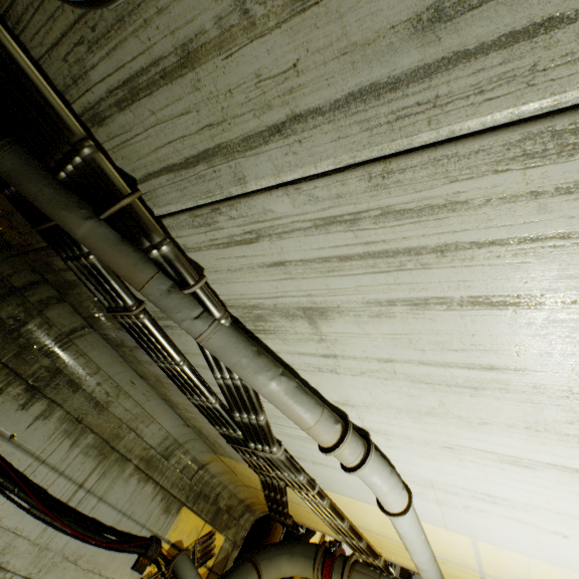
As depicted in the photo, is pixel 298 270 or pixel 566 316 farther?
pixel 298 270

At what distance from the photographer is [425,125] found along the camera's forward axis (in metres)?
1.06

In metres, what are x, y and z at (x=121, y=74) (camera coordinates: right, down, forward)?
(-0.73, -0.94, 1.43)

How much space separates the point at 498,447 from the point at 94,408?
4240 mm

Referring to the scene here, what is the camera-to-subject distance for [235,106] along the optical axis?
1293 mm

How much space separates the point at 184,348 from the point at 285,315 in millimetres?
1397

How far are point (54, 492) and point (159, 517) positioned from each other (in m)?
1.61

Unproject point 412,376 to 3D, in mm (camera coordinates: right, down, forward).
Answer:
(740, 521, 1906)

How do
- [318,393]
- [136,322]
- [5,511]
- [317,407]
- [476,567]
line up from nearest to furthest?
[317,407] → [318,393] → [136,322] → [5,511] → [476,567]

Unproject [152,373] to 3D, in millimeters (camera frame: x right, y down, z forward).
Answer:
(-1599, 982, 3821)

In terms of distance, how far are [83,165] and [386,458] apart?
303cm

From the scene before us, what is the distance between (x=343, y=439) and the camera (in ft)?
7.76

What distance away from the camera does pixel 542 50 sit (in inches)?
32.8

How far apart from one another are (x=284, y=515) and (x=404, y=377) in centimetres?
470

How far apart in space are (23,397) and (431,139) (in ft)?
14.3

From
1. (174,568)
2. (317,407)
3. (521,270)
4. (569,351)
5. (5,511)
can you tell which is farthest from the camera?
(174,568)

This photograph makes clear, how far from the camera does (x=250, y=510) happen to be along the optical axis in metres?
6.07

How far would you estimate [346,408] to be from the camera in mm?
2478

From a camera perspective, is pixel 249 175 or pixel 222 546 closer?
pixel 249 175

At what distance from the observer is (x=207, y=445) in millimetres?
4909

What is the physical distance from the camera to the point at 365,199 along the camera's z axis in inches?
51.7

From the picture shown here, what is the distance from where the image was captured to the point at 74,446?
12.6ft
